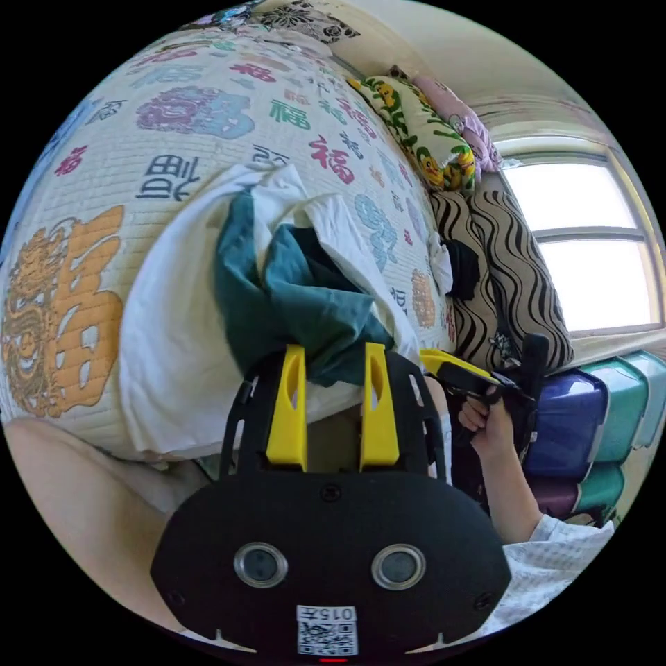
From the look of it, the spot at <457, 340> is 93.9 centimeters from the camera.
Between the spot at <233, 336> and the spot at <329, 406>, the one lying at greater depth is the spot at <329, 406>.
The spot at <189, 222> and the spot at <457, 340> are 114.4 centimeters apart.
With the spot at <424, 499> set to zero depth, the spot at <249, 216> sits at 11.6 centimeters.
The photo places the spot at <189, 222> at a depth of 14.0 centimeters.
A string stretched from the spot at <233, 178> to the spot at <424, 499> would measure 31.6 centimeters.
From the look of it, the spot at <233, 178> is 17.0 centimeters from the camera.
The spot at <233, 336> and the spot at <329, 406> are 15.9 centimeters apart.
